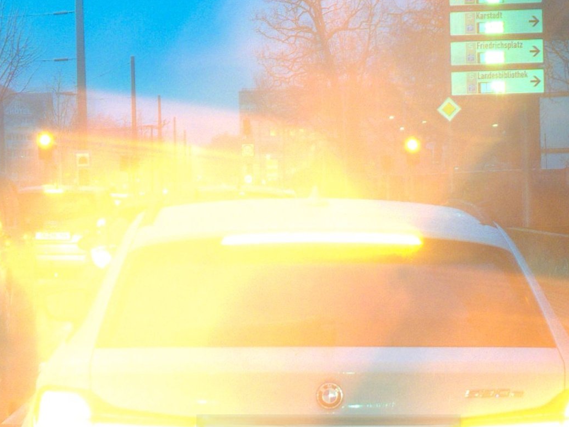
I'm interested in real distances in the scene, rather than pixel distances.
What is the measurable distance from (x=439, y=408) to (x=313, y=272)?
0.49 meters

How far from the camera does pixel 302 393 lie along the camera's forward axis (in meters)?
4.97

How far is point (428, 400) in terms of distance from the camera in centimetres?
498

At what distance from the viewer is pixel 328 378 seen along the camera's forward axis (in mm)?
4982

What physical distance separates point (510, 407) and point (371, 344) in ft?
1.32

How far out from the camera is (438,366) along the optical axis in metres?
5.01

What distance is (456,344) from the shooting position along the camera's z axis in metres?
5.00

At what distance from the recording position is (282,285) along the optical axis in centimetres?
501

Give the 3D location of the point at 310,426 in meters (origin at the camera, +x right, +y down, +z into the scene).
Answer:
(0.07, 0.56, 5.02)

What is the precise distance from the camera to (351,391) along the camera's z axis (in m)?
5.00

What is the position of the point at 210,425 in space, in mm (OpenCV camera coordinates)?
(-196, 555, 4996)

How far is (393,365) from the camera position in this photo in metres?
4.99

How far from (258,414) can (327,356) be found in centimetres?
24

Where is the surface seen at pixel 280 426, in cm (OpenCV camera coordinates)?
(-1, 56, 500)

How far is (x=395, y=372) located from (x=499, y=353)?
298mm

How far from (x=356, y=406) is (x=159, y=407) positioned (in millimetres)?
520

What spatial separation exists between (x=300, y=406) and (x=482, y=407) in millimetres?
483

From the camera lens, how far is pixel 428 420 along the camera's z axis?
4.99m
